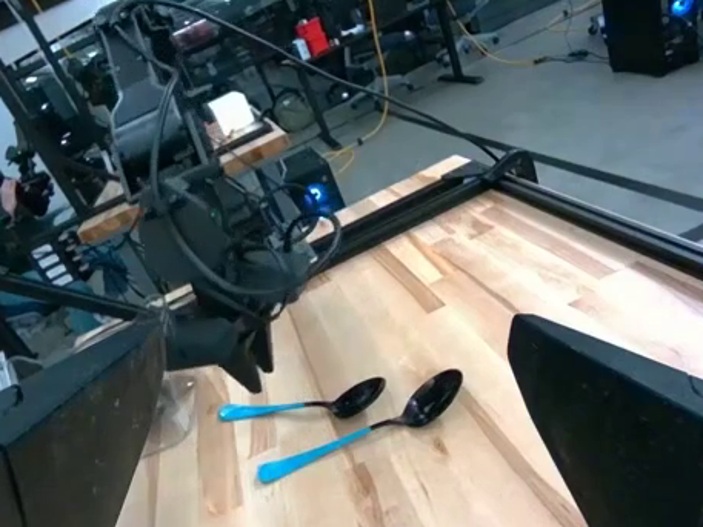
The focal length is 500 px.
[INFO] farther from viewpoint the spot at (400,166) vs the spot at (242,418): The spot at (400,166).
[INFO] the spot at (400,166) → the spot at (363,268) length: 2988 mm.
[INFO] range to the spot at (539,234): 637 mm.
[INFO] camera depth of the spot at (553,155): 2977 mm.
[INFO] distance from camera to the spot at (363,268): 717 mm.
[INFO] the spot at (489,418) z-depth: 430 mm.
[INFO] viewer distance to the spot at (700,480): 68 mm.
[INFO] true distance the spot at (539,234) to the spot at (700,480): 600 mm.
